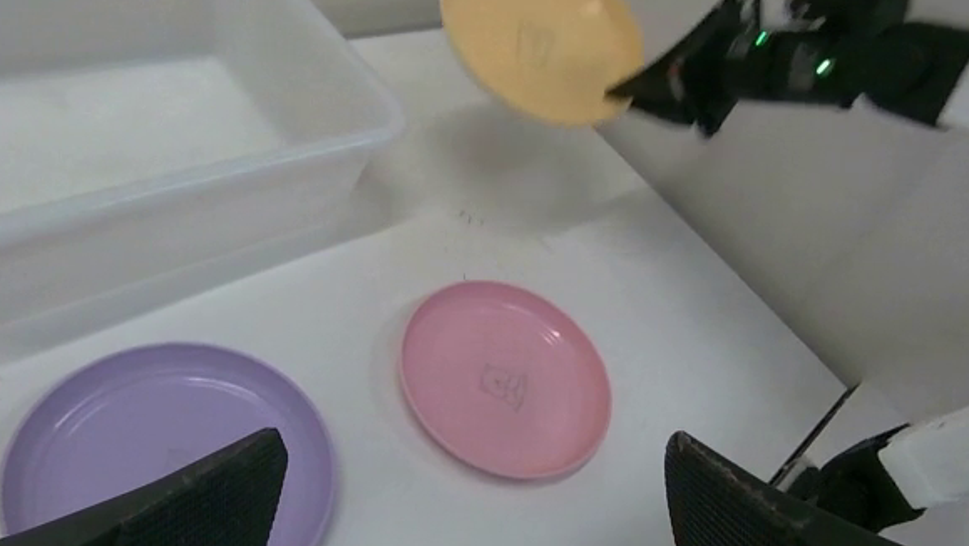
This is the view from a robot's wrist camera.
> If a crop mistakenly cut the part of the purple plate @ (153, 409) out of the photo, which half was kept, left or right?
Right.
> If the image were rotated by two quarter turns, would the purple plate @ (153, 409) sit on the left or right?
Right.
